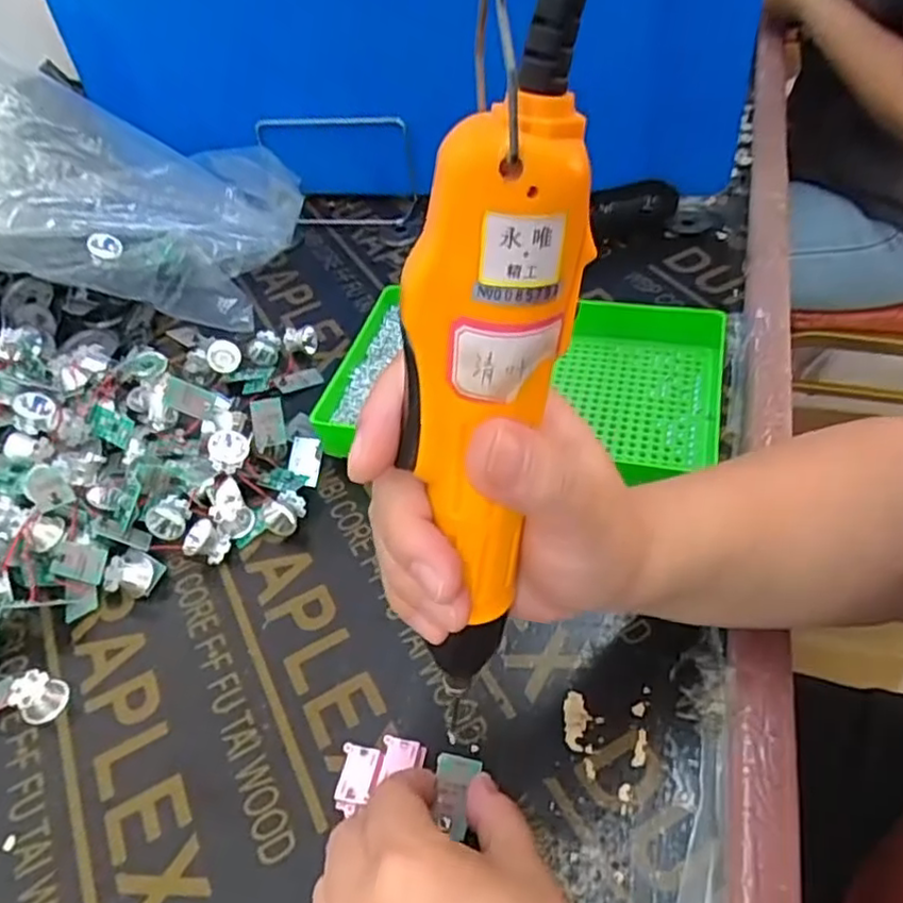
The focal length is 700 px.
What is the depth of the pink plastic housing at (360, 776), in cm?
32.1
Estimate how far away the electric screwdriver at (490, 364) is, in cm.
20.7
